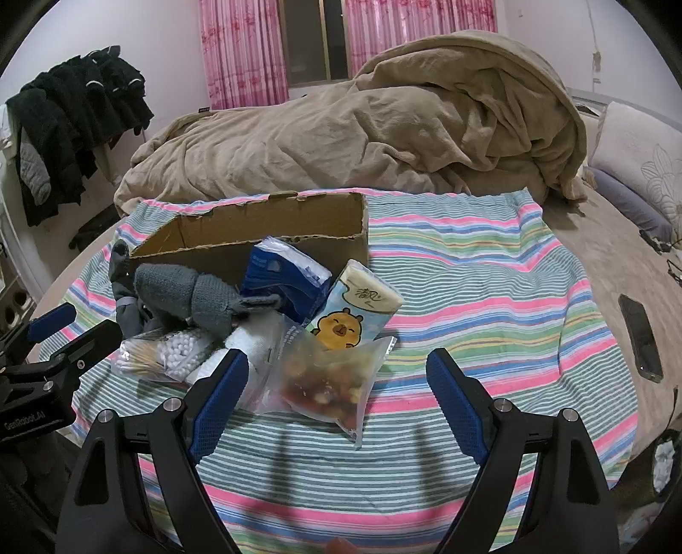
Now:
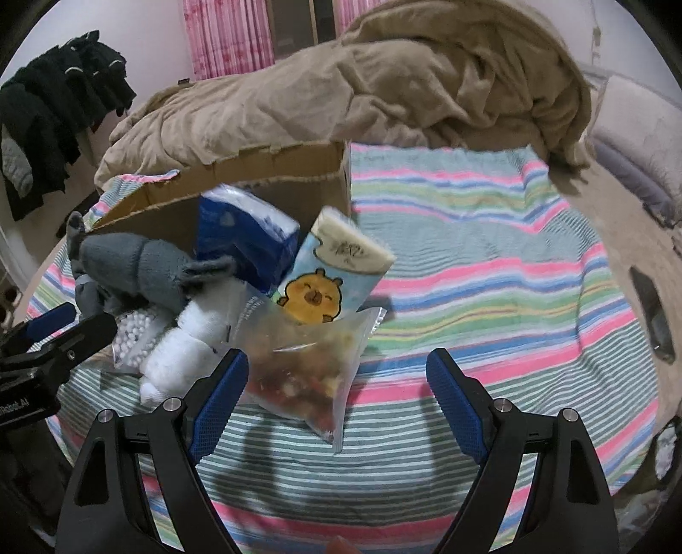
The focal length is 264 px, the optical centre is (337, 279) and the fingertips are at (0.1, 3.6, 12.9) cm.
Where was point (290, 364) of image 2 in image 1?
[324, 378]
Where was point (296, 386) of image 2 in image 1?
[329, 394]
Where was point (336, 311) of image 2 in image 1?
[357, 340]
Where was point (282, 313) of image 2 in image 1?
[315, 341]
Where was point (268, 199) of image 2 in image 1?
[307, 252]
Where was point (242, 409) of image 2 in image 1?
[278, 416]
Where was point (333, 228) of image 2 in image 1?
[358, 278]
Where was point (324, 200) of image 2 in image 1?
[350, 255]
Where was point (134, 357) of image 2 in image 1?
[180, 369]
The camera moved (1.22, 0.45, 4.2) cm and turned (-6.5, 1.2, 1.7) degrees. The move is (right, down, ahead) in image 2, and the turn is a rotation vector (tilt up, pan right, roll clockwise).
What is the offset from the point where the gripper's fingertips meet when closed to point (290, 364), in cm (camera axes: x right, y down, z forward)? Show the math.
In image 1: (324, 378)
Lens distortion: small
Corrected for the turn = (324, 378) rotated by (6.5, -1.2, -1.7) degrees = (321, 346)
Parallax in x = 321 - 290 = 31 px
Pixels from centre = 321 - 337 = -16 px
Depth = (focal length * move right - pixels from centre * move ahead) / parallax = (264 * 1.22 - (-16) * 4.2) / 31 = (322.08 - (-67.2)) / 31 = 389.28 / 31 = 12.6 cm
Right of the camera ≈ -2.4 cm
Down from the camera ≈ 4.2 cm
Offset = (right, down, depth) - fingertips = (-2.4, 4.2, 12.6) - (0.1, 3.6, 12.9) = (-2.5, 0.6, -0.3) cm
Would the fingertips close on that exact spot? maybe
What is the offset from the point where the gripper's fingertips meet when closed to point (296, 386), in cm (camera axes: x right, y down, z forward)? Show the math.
In image 1: (329, 394)
Lens distortion: too large to triangulate
Depth by eye ≈ 12.4 cm
Right of the camera ≈ -2.1 cm
Down from the camera ≈ 5.4 cm
Offset = (right, down, depth) - fingertips = (-2.1, 5.4, 12.4) - (0.1, 3.6, 12.9) = (-2.2, 1.8, -0.5) cm
Would the fingertips close on that exact spot? maybe
